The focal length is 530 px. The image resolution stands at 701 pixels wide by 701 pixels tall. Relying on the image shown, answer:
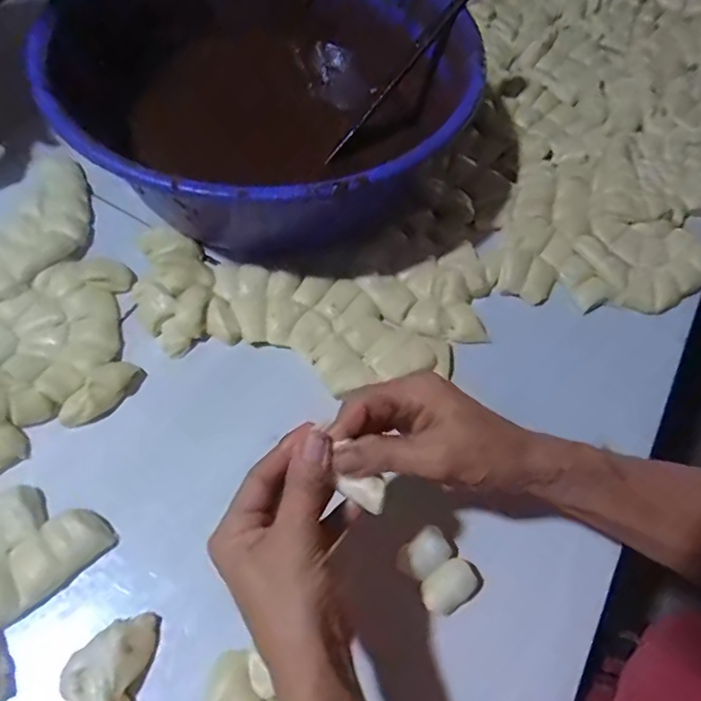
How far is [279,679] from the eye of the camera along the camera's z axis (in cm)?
27.0

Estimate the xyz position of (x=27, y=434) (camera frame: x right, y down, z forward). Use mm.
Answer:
(-281, 73, 465)

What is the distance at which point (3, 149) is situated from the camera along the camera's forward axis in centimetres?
63.1

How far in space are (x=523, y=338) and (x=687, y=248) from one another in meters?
0.199

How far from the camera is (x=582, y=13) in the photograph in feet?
2.590

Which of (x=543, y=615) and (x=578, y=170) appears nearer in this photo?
(x=543, y=615)

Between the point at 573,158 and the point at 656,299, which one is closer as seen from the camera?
the point at 656,299

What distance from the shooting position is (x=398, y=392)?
32.1cm

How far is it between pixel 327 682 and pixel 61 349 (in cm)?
38.4

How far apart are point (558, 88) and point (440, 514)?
1.952 ft

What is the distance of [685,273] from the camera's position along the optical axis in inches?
22.63

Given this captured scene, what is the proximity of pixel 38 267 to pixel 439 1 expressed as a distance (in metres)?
0.504

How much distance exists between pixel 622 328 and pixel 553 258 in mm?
102

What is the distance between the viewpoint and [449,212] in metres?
0.596

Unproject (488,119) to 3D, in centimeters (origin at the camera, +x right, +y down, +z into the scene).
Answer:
(17.3, -28.9, 66.8)

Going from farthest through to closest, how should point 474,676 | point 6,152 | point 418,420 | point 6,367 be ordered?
point 6,152
point 6,367
point 474,676
point 418,420

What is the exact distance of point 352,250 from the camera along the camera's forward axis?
21.99 inches

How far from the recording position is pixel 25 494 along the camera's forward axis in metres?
0.426

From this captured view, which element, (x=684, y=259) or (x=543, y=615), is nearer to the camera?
(x=543, y=615)

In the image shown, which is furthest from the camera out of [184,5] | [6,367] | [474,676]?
[184,5]

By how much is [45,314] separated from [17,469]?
149 millimetres

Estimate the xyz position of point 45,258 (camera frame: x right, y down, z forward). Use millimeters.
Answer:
(-307, -92, 537)

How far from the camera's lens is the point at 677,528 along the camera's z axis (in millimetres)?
341
